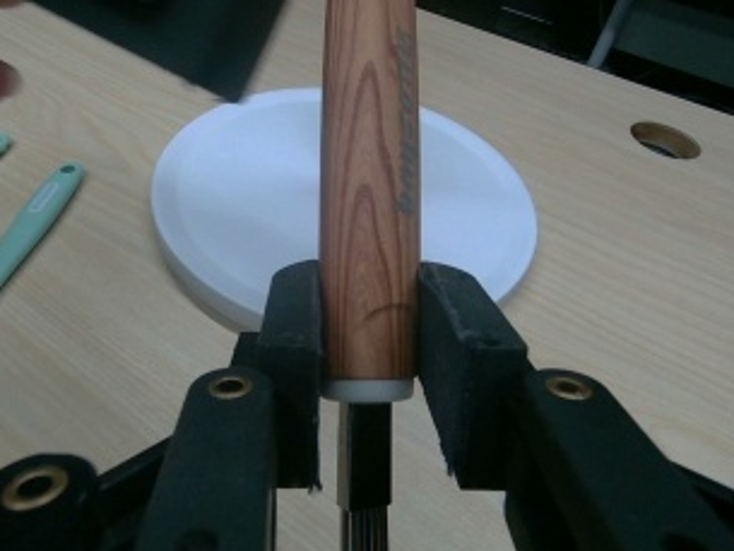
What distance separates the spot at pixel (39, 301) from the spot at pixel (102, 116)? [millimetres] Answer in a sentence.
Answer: A straight line from the spot at pixel (39, 301) to the spot at pixel (102, 116) would be 152 millimetres long.
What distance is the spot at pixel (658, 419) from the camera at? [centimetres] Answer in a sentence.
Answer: The spot at pixel (658, 419) has a depth from the camera of 23.1 centimetres.
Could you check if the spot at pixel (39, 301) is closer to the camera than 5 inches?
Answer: No
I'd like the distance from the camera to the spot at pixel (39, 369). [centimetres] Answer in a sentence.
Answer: Looking through the camera, the spot at pixel (39, 369) is about 19.7 centimetres away.
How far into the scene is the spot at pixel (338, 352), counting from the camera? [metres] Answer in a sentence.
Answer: In this image, the depth of the spot at pixel (338, 352) is roughly 0.087 metres.
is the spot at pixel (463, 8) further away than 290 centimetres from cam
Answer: No
